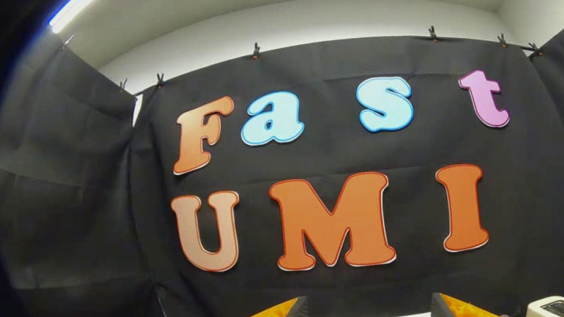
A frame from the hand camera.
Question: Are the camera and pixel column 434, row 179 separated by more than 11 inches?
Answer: Yes

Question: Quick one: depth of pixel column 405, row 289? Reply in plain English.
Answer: Around 22.0 inches.

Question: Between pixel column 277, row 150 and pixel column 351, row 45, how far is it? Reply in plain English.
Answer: Around 23.7 inches, point to point.

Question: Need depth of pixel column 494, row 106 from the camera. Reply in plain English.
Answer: About 25.3 inches.

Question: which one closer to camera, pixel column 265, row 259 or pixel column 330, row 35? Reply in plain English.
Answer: pixel column 265, row 259

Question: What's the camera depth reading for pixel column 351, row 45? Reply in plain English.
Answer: Around 37.3 inches.

